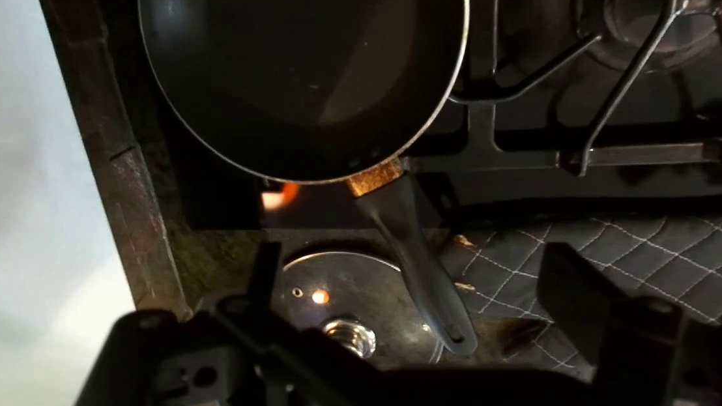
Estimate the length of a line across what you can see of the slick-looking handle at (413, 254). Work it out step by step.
Real size ~ 15.2 cm
Opposite edges: (374, 168), (461, 356)
Apparent size = sqrt((461 - 374)**2 + (356 - 168)**2) = 207 px
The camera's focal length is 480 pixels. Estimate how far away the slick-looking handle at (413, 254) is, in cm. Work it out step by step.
Depth = focal length * real size / apparent size = 480 * 15.2 / 207 = 35.2 cm
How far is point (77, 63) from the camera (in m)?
0.386
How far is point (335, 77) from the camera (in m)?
0.337
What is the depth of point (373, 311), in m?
0.488
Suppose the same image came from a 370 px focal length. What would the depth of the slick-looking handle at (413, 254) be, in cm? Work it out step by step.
Depth = focal length * real size / apparent size = 370 * 15.2 / 207 = 27.2 cm
